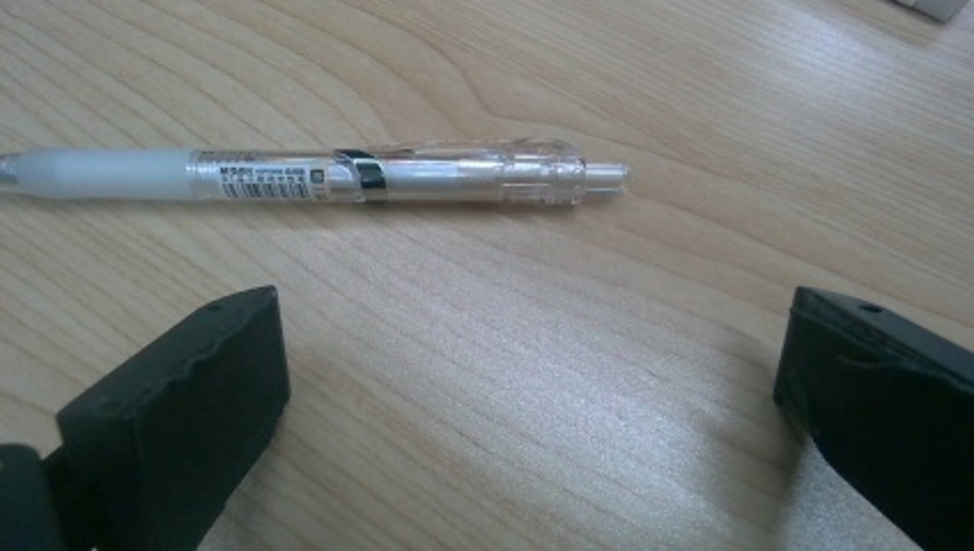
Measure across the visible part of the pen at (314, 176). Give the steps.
Physical size: about 1.1 cm
Endpoints: (314, 152), (314, 200)
Size in the image = 200 - 152 = 48 px
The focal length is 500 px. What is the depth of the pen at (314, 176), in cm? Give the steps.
Depth = focal length * physical size / size in the image = 500 * 1.1 / 48 = 11.5 cm
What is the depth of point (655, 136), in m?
0.125
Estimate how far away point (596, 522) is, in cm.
8.7
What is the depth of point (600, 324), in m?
0.103
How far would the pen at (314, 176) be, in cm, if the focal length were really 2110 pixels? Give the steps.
Depth = focal length * physical size / size in the image = 2110 * 1.1 / 48 = 48.4 cm
